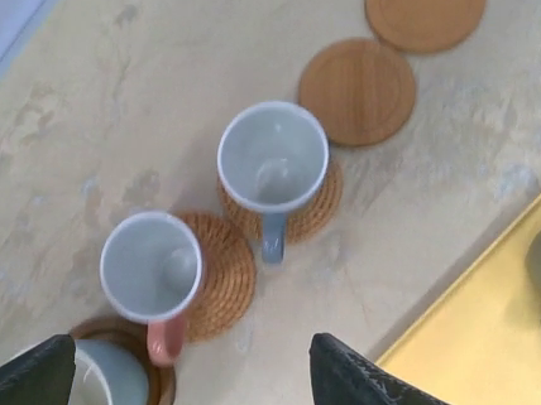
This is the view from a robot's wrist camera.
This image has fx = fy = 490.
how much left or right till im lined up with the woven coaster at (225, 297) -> 0.6 in right.
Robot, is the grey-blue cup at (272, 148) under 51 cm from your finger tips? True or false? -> True.
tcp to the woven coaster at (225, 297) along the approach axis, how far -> Roughly 6.3 in.
